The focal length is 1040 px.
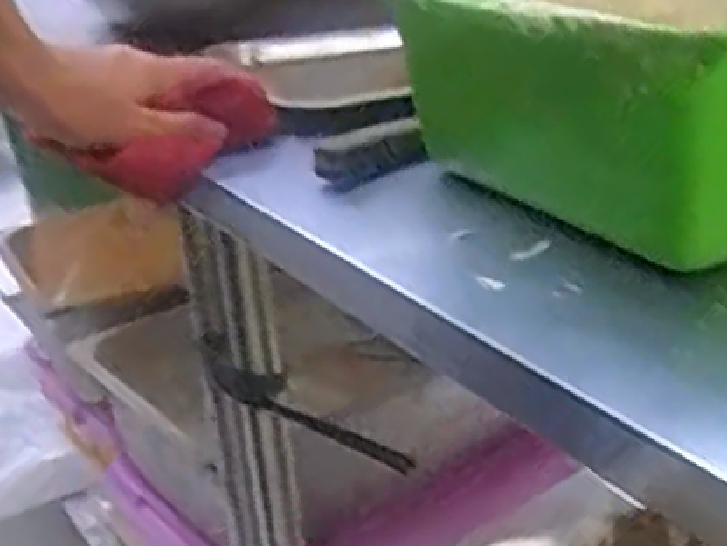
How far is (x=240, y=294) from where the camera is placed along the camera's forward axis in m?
0.73

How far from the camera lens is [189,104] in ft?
2.31

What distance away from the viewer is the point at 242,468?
0.82 metres

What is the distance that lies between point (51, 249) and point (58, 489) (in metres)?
0.46

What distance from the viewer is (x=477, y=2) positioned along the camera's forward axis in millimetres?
494

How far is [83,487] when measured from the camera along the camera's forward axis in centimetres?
168.3

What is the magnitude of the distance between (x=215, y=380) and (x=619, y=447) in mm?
478

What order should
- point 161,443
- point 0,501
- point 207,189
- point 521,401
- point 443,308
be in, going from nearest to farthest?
1. point 521,401
2. point 443,308
3. point 207,189
4. point 161,443
5. point 0,501

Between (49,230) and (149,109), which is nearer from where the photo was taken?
(149,109)

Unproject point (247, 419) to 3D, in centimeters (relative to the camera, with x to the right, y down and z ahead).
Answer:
(-8.5, 10.8, 79.1)

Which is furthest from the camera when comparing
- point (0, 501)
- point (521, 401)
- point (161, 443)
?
point (0, 501)

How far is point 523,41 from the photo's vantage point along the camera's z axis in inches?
18.76

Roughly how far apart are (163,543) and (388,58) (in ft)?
1.80

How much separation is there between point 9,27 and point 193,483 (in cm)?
49.8

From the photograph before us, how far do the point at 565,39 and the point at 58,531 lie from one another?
178.1 centimetres

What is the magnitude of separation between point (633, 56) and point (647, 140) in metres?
0.04

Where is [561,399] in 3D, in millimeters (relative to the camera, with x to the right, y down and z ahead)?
(77, 49, 397)

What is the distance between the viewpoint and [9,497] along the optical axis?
67.67 inches

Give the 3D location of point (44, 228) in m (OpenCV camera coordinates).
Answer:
(-0.417, -0.059, 1.457)

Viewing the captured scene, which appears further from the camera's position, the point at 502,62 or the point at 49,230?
the point at 49,230

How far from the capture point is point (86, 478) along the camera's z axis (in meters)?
1.68

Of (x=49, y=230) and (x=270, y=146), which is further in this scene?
(x=49, y=230)

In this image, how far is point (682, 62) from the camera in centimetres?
40.0
